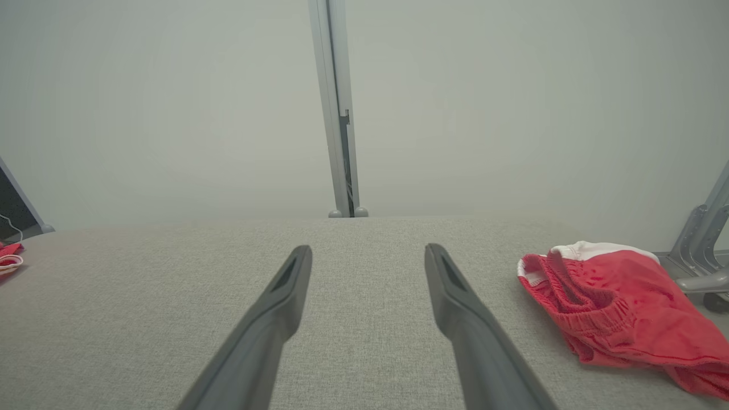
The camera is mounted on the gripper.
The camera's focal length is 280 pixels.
Input: How far away does the spot at pixel <429, 94> sit from the point where this was shot (mm)? Roughly is fine. Return JSON.
Output: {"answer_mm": 653}
Input: Quick one: depth of the spot at pixel <163, 103> (mm)? Roughly is fine. Return JSON.
Output: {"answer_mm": 686}
Input: Say how much deeper the spot at pixel <545, 286> sits than the spot at pixel <445, 356>. In mm, please. Roughly is fine. Return JSON.
Output: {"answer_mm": 45}
Input: Now find how far the spot at pixel <445, 356> is from the spot at pixel <429, 94>. In mm, please. Roughly is fine. Return JSON.
Output: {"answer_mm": 595}
